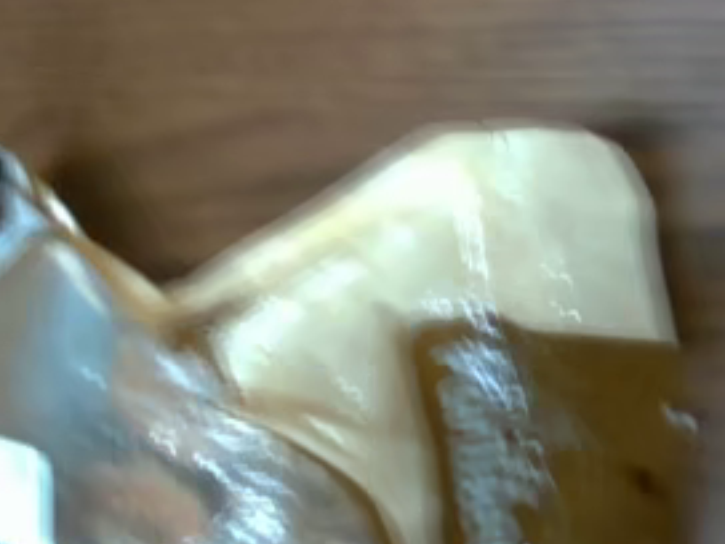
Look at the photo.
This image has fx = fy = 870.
What's the z-distance of the point at <51, 337> from the camera? -> around 21.6 centimeters
Distance of the point at <11, 22> relative to the point at <590, 326>? -> around 20.3 centimeters
Guess how far the point at <569, 198> is from the lens. -> around 19.6 centimeters
i need the depth for the point at <235, 353> -> around 20.5 centimeters
